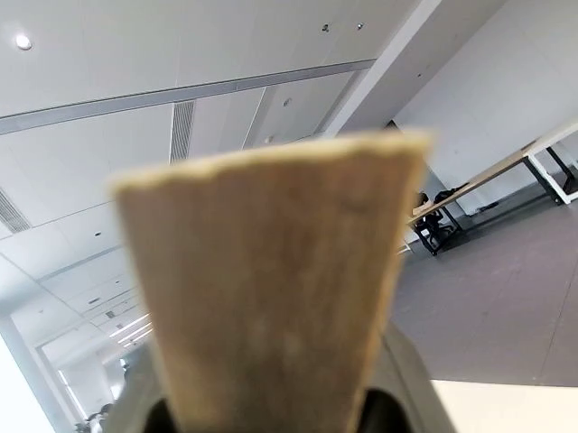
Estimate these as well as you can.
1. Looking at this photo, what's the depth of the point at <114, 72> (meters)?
1.50 m
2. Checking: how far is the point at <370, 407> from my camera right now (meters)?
0.06 m
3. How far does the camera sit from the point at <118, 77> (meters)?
1.54 m
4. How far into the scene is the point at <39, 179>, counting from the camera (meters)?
1.81 m
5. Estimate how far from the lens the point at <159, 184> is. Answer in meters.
0.04 m
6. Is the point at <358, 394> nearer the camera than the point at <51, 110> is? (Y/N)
Y
